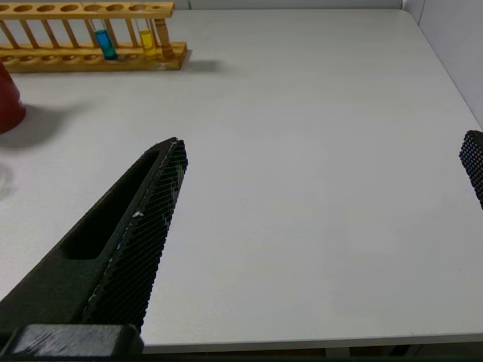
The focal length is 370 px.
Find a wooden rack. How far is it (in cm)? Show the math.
Location: (43, 56)
Endpoints: (57, 2), (57, 71)
Size in pixels = 71 - 2 = 69 px
True size ≈ 9.4 cm
Distance from the camera = focal length * true size / size in pixels = 370 * 9.4 / 69 = 50.4 cm
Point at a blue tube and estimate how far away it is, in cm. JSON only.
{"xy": [101, 35], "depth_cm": 50.8}
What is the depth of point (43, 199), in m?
0.366
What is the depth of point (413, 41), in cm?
62.2
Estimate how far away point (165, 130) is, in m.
0.448
